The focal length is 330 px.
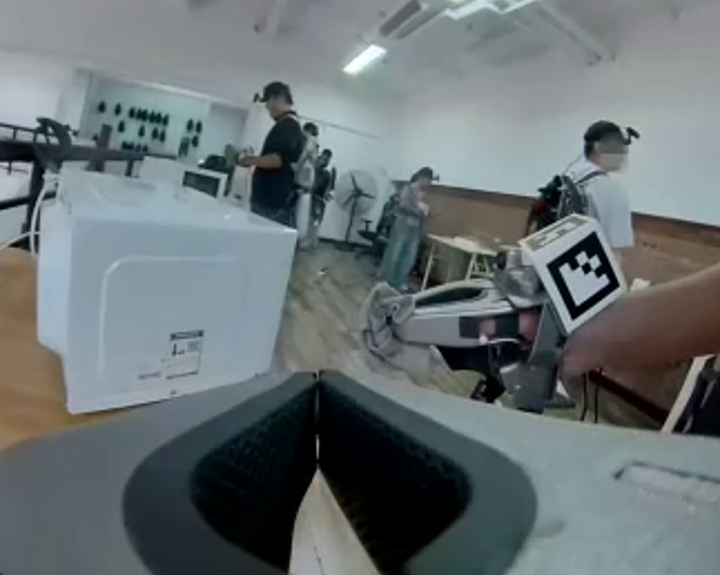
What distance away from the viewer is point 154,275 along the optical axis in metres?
0.351

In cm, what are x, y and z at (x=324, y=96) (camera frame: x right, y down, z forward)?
(-51.3, -291.1, 461.5)

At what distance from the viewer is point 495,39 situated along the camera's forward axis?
2.988 m

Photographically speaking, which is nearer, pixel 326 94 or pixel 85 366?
pixel 85 366

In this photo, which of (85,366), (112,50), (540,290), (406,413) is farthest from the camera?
(112,50)

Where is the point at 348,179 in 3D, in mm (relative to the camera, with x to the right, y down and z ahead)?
(-159, -1691, 5135)

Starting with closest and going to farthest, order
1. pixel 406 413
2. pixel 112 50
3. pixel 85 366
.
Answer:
1. pixel 406 413
2. pixel 85 366
3. pixel 112 50

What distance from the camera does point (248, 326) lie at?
1.600 feet

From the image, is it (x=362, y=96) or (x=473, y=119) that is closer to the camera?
(x=473, y=119)

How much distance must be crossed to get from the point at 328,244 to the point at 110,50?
4.510m

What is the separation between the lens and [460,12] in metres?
2.220

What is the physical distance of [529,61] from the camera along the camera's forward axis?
3.062 meters

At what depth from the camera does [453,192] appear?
421.1 cm

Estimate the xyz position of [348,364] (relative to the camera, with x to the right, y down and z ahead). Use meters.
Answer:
(-0.069, 0.509, 2.284)

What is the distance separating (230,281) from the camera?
435 millimetres

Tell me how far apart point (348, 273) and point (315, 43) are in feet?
11.700

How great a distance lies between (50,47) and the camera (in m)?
2.822

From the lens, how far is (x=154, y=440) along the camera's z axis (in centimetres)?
6.9

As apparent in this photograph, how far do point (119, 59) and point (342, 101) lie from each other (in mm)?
3481

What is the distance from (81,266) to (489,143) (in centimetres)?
416.6

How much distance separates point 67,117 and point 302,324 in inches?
179.71

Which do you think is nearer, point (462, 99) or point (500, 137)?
point (500, 137)

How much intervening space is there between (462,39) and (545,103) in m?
1.266
